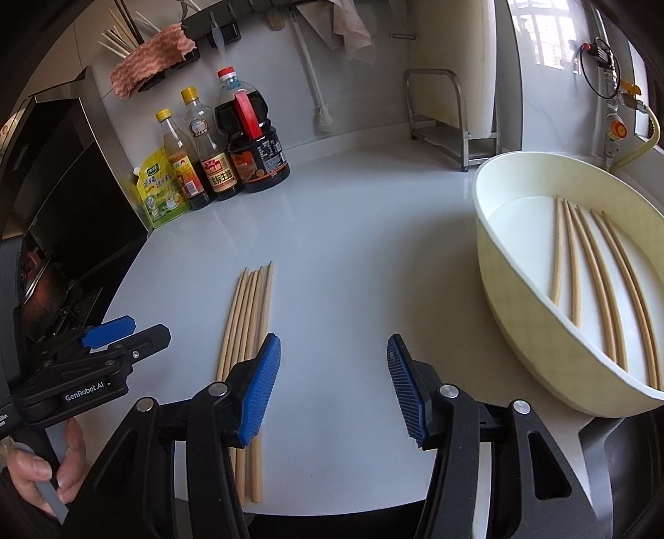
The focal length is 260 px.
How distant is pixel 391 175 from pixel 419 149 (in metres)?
0.133

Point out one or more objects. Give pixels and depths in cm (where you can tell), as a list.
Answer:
- dark stove [62, 249]
- cream basin [518, 298]: 11.1 cm

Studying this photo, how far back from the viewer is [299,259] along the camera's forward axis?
28.0 centimetres

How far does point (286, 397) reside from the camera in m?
0.174

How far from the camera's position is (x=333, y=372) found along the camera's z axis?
180 millimetres

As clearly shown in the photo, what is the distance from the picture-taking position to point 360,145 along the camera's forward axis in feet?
1.639

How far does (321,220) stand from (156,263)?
0.317m

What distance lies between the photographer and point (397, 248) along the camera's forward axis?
0.255m

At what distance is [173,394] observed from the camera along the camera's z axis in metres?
0.192

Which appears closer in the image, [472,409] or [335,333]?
[472,409]

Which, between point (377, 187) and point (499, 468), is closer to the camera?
point (499, 468)

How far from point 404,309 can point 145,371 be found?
285mm

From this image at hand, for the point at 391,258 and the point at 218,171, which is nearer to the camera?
the point at 391,258

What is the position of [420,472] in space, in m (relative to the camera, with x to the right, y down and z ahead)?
(0.053, 0.115, 0.117)

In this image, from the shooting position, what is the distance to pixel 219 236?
0.374 metres

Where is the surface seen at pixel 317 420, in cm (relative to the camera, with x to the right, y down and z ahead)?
(-1.1, 9.5, 15.7)

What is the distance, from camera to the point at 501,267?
0.395ft

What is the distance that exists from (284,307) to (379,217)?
0.522ft
